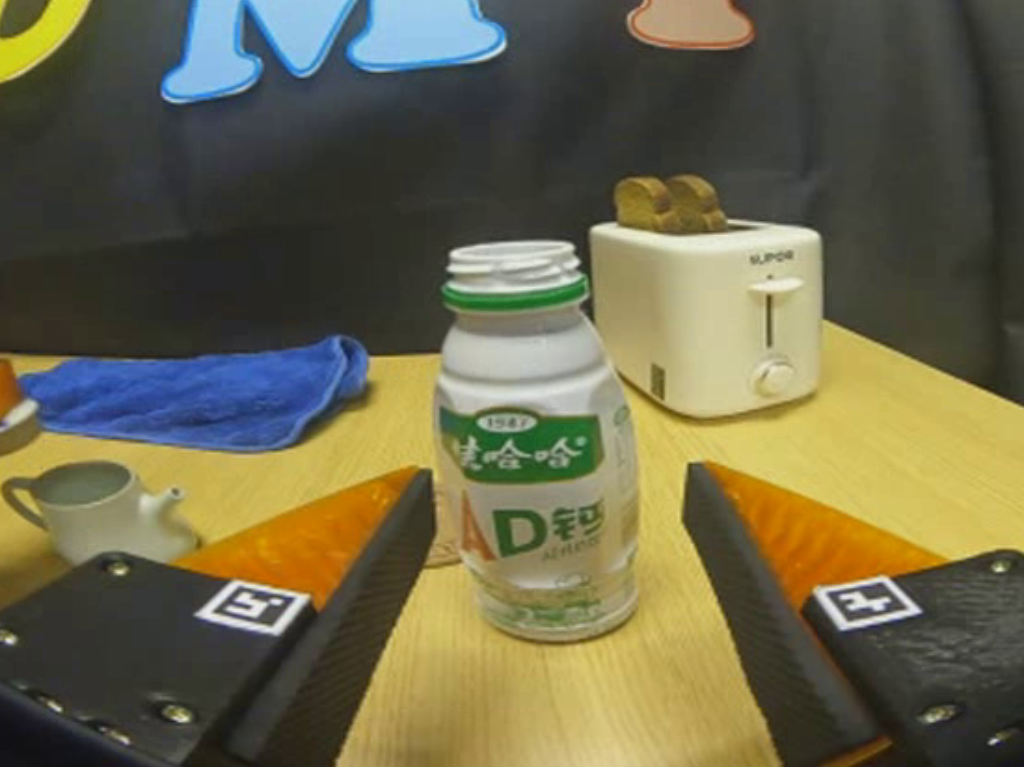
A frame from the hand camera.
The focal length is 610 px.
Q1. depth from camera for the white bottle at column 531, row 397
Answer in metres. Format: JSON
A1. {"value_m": 0.162}

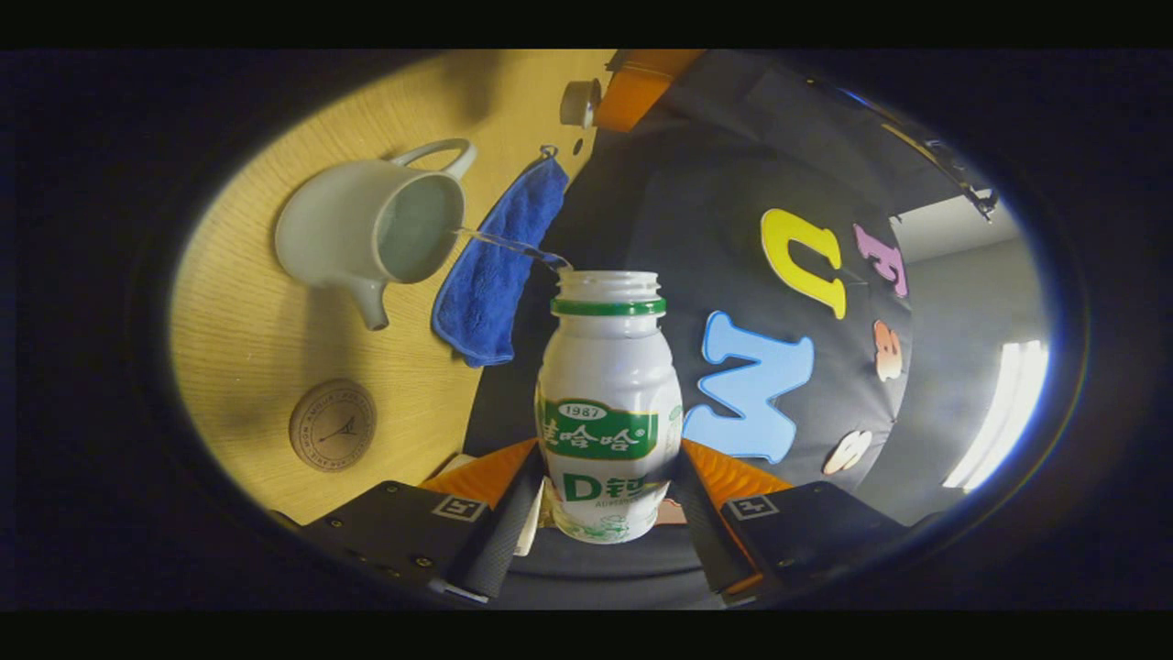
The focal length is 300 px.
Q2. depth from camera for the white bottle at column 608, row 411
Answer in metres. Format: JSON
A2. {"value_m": 0.099}

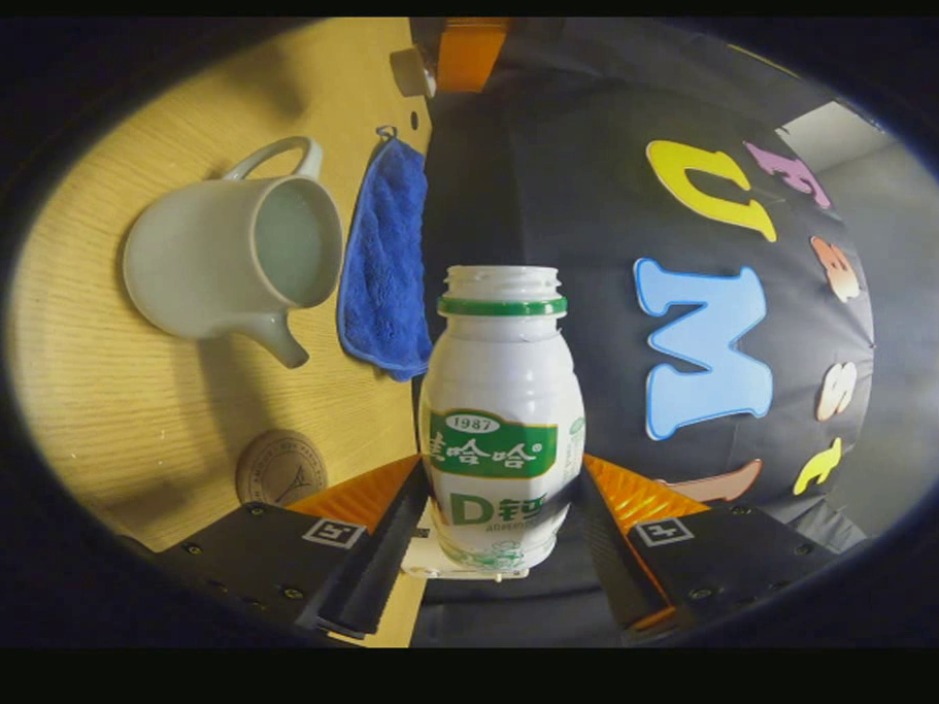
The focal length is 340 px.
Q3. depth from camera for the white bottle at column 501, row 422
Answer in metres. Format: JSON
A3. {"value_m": 0.098}

